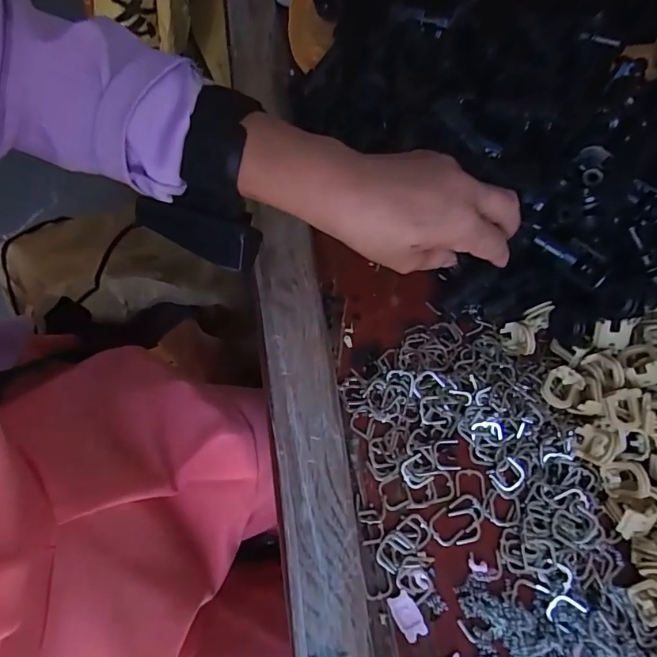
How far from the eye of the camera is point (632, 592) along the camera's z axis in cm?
27.3

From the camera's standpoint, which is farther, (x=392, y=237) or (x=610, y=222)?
(x=610, y=222)

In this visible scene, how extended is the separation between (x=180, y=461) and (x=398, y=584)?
18.8 centimetres

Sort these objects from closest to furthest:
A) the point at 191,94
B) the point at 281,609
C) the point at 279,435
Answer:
1. the point at 191,94
2. the point at 279,435
3. the point at 281,609

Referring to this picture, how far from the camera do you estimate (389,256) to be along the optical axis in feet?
0.87

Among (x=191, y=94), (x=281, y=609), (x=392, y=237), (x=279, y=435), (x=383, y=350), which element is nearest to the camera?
(x=191, y=94)

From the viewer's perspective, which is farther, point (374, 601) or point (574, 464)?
point (574, 464)

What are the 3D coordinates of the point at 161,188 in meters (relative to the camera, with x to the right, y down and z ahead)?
(-0.085, -0.072, 0.240)

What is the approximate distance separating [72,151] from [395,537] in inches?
10.71

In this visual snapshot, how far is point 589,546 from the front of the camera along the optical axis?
28.1cm

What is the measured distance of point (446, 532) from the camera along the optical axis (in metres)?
0.28

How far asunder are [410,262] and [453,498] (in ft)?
0.48

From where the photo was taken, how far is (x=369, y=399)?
305 mm

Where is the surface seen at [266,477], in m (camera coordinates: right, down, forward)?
(-0.053, 0.128, 0.401)

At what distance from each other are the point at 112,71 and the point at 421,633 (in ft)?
1.08

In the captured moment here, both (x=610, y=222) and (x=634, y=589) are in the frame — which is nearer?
(x=634, y=589)

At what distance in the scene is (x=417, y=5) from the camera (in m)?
0.40

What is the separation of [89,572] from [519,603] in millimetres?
244

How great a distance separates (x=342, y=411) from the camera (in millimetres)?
304

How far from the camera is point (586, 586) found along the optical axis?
0.893 feet

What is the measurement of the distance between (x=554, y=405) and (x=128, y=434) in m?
0.30

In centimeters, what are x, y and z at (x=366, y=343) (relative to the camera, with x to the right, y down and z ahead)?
(2.6, 1.0, 32.5)

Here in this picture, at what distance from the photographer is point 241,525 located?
39.8cm
